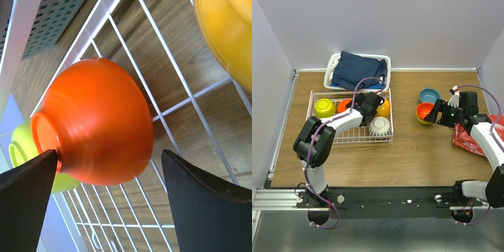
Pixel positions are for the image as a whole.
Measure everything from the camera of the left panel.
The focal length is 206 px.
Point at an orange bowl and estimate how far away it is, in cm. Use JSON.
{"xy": [101, 121], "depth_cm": 13.9}
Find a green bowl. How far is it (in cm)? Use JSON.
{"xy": [22, 154], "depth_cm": 22.8}
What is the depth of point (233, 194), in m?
0.069
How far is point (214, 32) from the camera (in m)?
0.073
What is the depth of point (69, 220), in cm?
31.6
